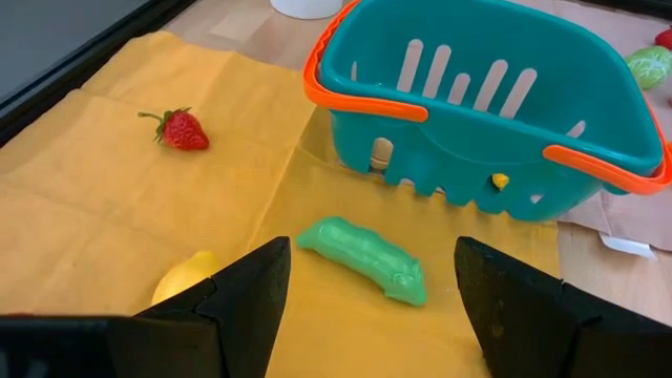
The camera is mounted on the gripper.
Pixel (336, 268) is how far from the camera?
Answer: 22.5 centimetres
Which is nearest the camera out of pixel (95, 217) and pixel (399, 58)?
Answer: pixel (95, 217)
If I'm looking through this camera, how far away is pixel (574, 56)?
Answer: 27.0 centimetres
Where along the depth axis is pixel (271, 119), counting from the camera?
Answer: 30.6 centimetres
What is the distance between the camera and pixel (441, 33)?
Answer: 29.6 centimetres
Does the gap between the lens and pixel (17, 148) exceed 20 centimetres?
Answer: yes
